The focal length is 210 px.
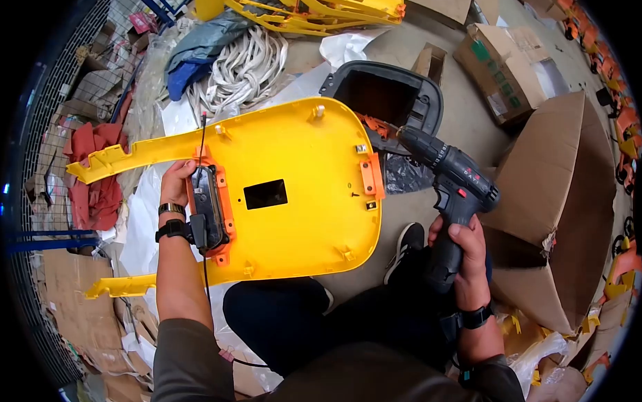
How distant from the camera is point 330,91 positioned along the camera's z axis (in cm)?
50.1

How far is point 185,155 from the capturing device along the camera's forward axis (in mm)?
411

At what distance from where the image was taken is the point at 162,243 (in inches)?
12.09

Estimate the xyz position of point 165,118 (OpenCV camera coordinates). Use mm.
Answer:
(-888, -476, 899)

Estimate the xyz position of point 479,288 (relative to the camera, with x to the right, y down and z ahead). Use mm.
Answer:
(239, 130, 235)

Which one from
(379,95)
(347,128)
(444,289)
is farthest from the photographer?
(379,95)

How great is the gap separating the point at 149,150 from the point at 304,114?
344 millimetres

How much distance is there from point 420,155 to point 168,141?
472 mm

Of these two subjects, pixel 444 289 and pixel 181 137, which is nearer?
pixel 444 289

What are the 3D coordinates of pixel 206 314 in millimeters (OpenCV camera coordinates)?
(-183, 178, 266)

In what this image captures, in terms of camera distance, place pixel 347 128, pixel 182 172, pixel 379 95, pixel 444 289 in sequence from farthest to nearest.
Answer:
pixel 379 95 > pixel 182 172 > pixel 347 128 > pixel 444 289

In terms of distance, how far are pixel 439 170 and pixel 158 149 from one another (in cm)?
52.9

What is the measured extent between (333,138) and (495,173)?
556mm

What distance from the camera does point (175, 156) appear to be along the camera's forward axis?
0.40m

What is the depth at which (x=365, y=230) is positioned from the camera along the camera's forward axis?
35.7 centimetres

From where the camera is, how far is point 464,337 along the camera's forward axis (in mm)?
241

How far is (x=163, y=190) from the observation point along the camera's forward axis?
0.36m

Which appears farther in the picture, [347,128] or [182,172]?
[182,172]

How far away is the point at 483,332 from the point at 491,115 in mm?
951

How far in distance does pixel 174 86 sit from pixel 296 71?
1.983ft

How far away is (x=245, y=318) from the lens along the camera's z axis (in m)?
0.38

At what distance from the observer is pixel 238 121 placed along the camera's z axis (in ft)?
1.15
